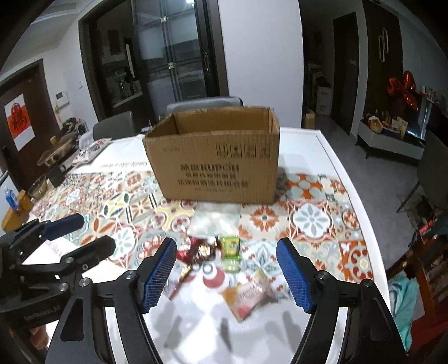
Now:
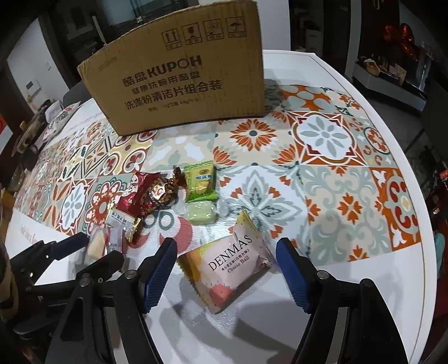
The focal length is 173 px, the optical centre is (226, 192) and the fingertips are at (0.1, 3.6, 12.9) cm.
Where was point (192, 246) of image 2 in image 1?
[225, 285]
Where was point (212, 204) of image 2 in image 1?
[237, 262]
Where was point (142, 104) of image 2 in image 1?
[191, 184]
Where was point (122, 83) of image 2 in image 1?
[179, 167]
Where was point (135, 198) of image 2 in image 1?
[188, 253]
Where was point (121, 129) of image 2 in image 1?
[169, 195]
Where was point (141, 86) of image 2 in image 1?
[194, 173]
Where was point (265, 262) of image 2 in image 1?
[268, 294]
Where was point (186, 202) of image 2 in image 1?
[221, 258]
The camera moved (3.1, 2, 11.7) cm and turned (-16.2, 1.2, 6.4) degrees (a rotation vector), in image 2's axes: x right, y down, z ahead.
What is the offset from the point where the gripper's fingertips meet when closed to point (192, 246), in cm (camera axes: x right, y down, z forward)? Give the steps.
Same point in image 1: (225, 285)
Lens distortion: too large to triangulate
Depth: about 13.9 cm
Right of the camera: about -2.9 cm
Down from the camera: about 4.5 cm
From the fingertips = (right, down, depth) - fingertips = (-2.9, 4.5, 13.9) - (0.1, 3.6, 12.9) = (-3.0, 0.9, 1.0) cm
Would closing now pinch that exact spot? maybe
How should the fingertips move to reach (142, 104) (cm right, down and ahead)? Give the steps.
Same point in image 1: (191, 184)
Lens distortion: too large to triangulate
Depth: about 18.6 cm
Right of the camera: about -11.0 cm
Down from the camera: about -11.6 cm
From the fingertips = (right, down, depth) - fingertips = (-11.0, -11.6, 18.6) - (0.1, 3.6, 12.9) = (-11.1, -15.2, 5.7) cm
Would closing now pinch that exact spot? no
